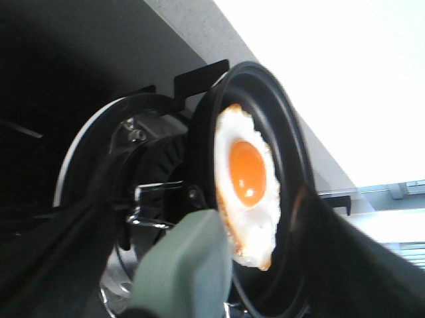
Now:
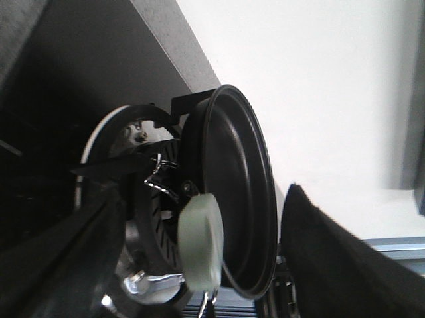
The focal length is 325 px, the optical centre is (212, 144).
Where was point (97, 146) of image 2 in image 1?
[73, 170]
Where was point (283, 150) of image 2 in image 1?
[323, 100]
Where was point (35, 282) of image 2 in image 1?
on the gripper
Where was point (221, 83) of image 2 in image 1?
[241, 36]
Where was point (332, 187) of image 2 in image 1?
[383, 132]
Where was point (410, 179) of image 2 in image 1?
out of view
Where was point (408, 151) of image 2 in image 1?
out of view
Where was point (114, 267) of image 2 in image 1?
on the gripper
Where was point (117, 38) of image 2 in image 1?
[90, 14]
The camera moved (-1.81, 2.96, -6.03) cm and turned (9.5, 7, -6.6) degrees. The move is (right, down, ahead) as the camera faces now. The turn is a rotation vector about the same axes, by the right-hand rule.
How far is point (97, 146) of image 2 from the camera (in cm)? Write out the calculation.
In image 1: (73, 170)
Lens distortion: small
Corrected for the turn = (73, 170) rotated by (-9.5, -7, 6.6) degrees = (13, 209)
Shift in x = 13 − 97 = -84 px
Pixels from centre = 13 − 212 = -199 px
Depth = (focal length × move right − pixels from centre × move ahead) ÷ shift = (325 × (-1.81) − (-199) × (-6.03)) ÷ (-84) = (-588.25 − 1199.97) ÷ (-84) = -1788.22 ÷ (-84) = 21.3 cm
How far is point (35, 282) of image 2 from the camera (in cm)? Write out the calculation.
In image 1: it moves with the camera, so can't triangulate
Depth by eye ≈ 6.4 cm
